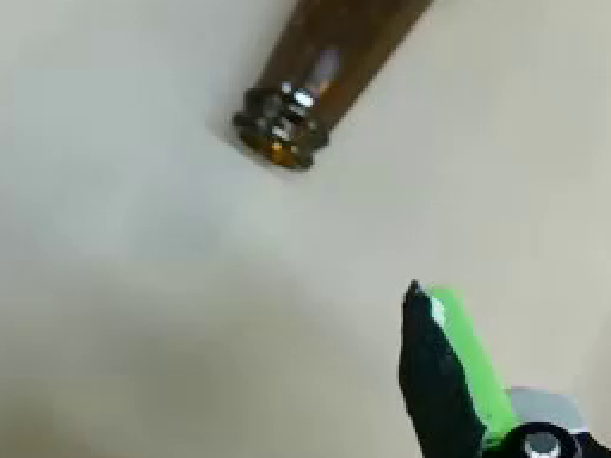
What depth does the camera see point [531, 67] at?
Estimated at 29.0 cm.
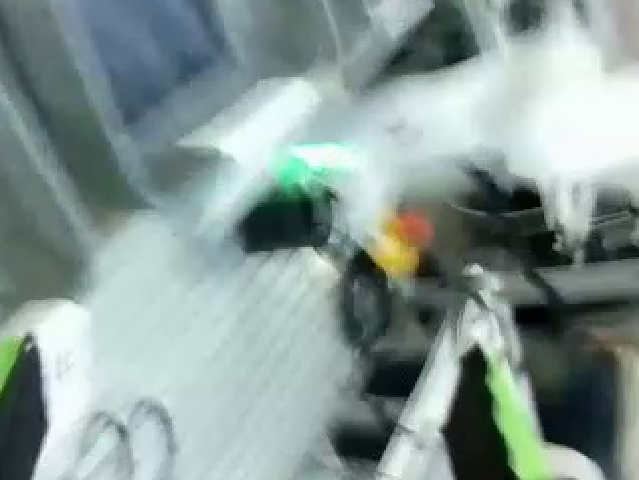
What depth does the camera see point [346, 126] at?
Estimated at 94.8 cm.
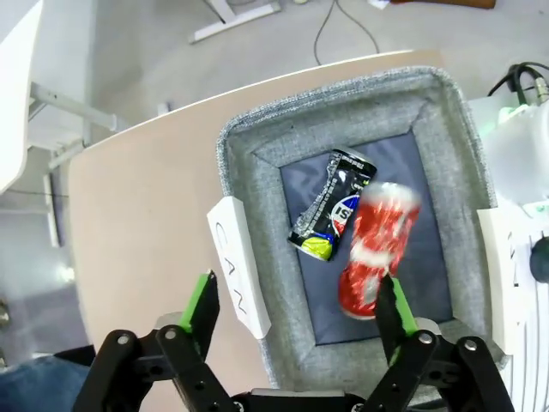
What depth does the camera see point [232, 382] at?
Estimated at 36.1 cm.
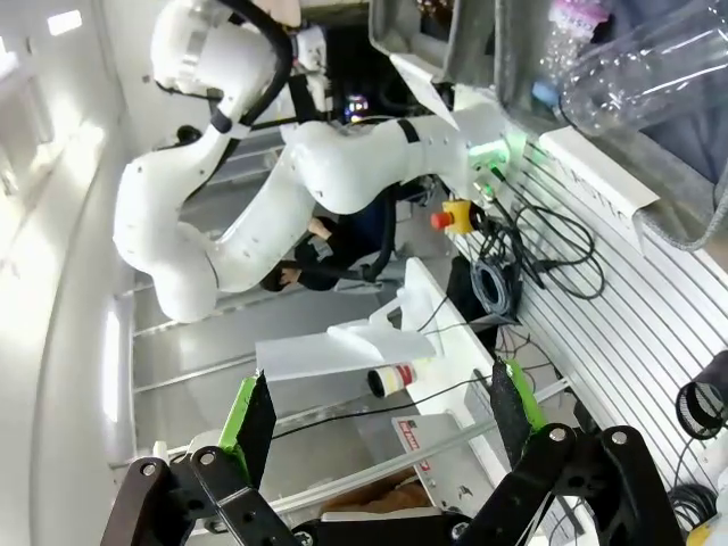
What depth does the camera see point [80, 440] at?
Estimated at 195.6 cm.
